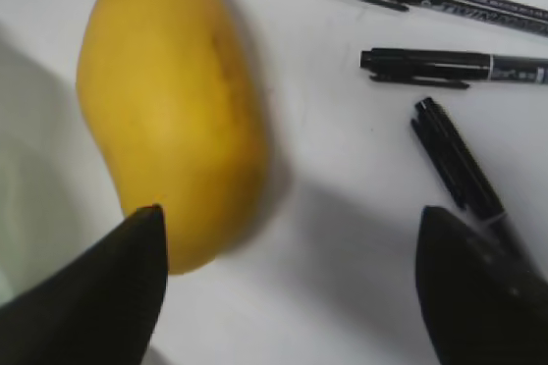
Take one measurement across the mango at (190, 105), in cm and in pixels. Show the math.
Actual size ≈ 6.3 cm
Opposite edges: (97, 144), (254, 80)
Size in pixels = √((254 − 97)² + (144 − 80)²) = 170 px
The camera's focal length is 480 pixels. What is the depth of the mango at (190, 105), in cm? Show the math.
Depth = focal length × actual size ÷ size in pixels = 480 × 6.3 ÷ 170 = 17.8 cm
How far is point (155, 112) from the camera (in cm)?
16.3
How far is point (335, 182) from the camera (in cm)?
19.9
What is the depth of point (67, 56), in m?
0.23
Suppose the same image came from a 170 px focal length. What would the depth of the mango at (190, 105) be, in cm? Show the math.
Depth = focal length × actual size ÷ size in pixels = 170 × 6.3 ÷ 170 = 6.3 cm
